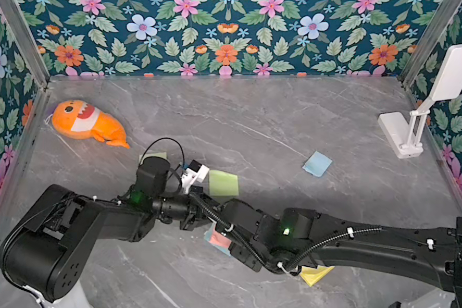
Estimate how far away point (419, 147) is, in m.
1.021
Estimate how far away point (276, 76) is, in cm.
125.6
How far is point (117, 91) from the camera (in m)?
1.202
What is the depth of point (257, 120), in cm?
112.6
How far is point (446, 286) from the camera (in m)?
0.448
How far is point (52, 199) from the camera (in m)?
0.525
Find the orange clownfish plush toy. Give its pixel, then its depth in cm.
(79, 119), 101.7 cm
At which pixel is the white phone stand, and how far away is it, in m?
(410, 144), 1.028 m
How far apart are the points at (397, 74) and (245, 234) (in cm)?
91.2
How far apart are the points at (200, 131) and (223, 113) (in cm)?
9.3
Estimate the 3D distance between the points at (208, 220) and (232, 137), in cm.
32.9
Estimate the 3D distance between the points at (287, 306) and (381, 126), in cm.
57.8
